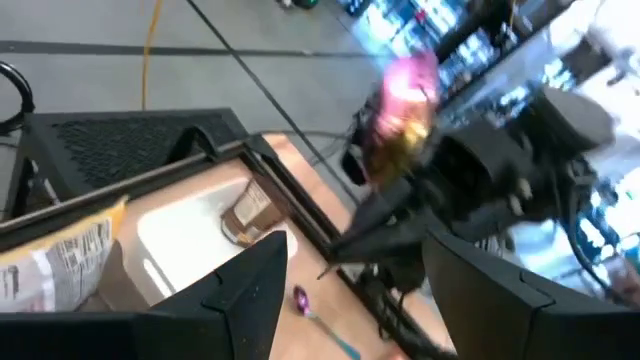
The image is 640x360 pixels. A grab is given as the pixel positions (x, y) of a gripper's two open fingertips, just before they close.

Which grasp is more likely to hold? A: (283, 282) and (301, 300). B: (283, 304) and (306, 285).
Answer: B

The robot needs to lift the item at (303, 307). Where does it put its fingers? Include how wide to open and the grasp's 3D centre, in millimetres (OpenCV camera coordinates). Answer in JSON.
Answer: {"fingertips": [[289, 312], [308, 289]], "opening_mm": 63, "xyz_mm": [-37, 188, 521]}

